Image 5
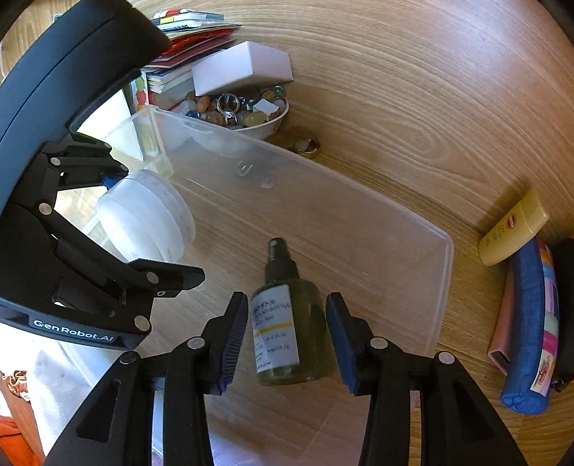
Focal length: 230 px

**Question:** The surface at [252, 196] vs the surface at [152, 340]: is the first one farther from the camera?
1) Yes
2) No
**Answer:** 1

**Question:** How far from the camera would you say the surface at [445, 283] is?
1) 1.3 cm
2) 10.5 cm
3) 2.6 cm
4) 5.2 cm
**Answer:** 2

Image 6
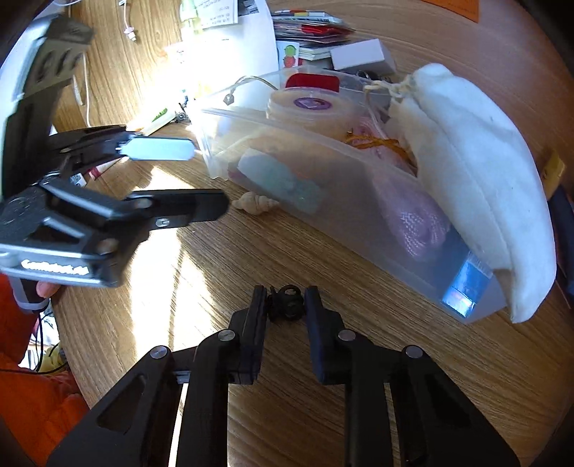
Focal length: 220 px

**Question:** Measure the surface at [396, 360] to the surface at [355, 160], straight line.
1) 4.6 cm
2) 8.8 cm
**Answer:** 2

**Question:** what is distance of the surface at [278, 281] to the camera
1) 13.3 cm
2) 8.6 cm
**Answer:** 1

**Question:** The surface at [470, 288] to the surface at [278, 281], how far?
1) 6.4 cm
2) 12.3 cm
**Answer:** 2

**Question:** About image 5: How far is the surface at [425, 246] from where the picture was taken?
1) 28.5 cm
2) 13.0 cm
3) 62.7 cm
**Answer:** 2

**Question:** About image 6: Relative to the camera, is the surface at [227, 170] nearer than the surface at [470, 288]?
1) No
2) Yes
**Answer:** 1

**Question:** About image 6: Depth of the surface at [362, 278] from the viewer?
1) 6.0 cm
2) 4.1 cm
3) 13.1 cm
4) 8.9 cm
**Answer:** 3

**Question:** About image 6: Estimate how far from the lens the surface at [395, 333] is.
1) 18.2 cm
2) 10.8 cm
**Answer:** 2

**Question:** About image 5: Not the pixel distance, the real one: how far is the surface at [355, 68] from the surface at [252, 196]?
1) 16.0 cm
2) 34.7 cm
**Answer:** 1

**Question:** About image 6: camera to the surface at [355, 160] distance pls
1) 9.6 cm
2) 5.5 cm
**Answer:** 1

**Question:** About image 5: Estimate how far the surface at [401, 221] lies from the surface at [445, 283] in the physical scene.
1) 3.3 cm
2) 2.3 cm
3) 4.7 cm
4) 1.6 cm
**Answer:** 3

